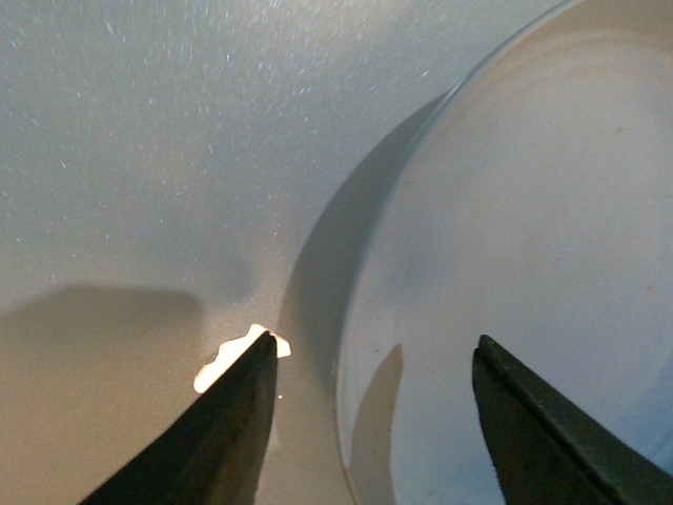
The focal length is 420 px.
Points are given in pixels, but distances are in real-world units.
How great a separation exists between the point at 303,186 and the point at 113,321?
0.201ft

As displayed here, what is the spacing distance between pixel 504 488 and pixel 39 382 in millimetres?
113

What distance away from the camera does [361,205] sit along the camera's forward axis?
12.0 cm

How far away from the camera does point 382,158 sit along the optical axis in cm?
11.9

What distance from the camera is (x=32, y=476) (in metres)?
0.110

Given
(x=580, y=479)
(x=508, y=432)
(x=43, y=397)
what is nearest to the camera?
(x=580, y=479)

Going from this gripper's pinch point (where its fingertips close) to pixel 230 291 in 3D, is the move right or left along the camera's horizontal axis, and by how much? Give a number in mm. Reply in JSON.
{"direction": "left", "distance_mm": 38}

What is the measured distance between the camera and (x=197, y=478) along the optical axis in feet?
0.198

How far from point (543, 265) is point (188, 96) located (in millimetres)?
113

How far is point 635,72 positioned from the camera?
0.128 metres

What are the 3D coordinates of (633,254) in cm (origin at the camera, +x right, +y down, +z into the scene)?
(10.4, -0.1, 14.5)

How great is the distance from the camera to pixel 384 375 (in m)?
0.124

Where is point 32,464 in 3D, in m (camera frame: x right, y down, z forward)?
(-0.080, 0.054, 0.109)

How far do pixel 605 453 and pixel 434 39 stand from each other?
0.106 meters

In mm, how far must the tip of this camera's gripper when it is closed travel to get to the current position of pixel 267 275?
36

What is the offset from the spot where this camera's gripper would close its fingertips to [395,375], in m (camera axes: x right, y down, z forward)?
(0.009, 0.013, 0.023)

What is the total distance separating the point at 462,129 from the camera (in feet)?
0.379

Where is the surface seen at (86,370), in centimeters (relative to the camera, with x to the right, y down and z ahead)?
(-6.5, 2.9, 10.9)

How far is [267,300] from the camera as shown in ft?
0.390

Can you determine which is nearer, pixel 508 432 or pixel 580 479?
pixel 580 479

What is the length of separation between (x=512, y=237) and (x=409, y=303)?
0.037 m

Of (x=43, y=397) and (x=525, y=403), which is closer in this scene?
(x=525, y=403)

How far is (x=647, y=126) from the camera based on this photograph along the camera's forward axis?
135 millimetres

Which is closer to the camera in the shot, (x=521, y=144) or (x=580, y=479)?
(x=580, y=479)

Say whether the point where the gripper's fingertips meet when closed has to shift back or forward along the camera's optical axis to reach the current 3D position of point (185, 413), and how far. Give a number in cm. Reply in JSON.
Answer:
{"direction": "back", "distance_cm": 2.9}

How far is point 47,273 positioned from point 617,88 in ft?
0.552

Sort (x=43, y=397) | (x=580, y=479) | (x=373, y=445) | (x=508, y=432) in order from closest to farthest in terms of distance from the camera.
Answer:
1. (x=580, y=479)
2. (x=508, y=432)
3. (x=43, y=397)
4. (x=373, y=445)
